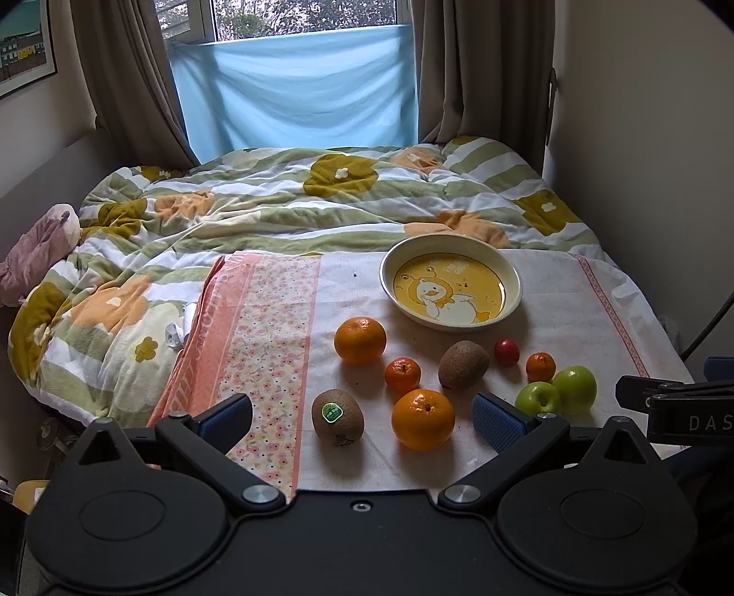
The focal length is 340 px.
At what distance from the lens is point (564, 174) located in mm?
1195

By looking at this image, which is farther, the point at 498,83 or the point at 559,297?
the point at 498,83

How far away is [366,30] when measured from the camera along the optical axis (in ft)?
3.691

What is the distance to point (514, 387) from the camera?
0.367 meters

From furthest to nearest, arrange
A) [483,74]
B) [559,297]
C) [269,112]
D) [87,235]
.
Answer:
[269,112] > [483,74] > [87,235] > [559,297]

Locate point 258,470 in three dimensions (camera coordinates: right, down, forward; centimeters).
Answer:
(-10.4, 15.5, 31.5)

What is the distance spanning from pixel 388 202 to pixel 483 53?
798mm

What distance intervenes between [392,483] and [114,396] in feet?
2.211

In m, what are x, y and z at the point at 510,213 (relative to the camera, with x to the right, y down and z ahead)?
(0.437, -0.307, 0.903)

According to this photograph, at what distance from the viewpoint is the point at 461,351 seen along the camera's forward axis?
1.180 feet

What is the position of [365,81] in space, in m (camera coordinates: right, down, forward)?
(0.020, -1.104, 1.319)

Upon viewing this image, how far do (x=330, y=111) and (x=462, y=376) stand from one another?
1.520 meters

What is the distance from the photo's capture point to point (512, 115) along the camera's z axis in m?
1.220

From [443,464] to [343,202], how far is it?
879mm

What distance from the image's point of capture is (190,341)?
0.395 meters

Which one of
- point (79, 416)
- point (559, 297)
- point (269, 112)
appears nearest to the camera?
point (559, 297)

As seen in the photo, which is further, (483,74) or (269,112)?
(269,112)

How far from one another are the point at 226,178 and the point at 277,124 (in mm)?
448

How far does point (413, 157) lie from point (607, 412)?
1149mm

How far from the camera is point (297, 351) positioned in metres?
0.422

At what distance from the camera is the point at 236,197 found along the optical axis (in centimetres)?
107.5

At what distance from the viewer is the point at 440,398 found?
12.49 inches

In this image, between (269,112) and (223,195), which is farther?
(269,112)
